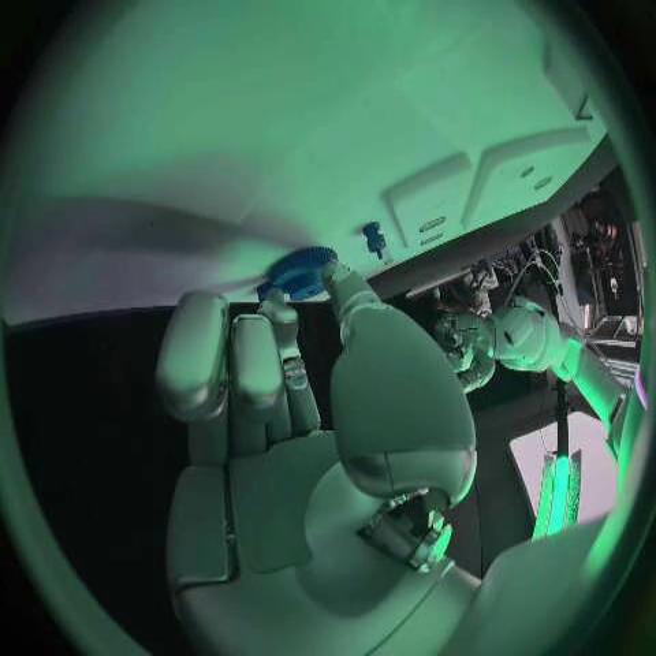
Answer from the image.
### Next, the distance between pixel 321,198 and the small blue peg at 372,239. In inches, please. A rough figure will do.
2

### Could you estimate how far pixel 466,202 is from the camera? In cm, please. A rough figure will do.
11

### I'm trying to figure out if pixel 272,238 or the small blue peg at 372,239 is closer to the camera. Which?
pixel 272,238

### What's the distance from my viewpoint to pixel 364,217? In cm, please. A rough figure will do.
11

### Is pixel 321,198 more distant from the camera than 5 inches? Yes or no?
No.

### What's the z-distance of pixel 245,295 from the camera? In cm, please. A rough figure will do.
17

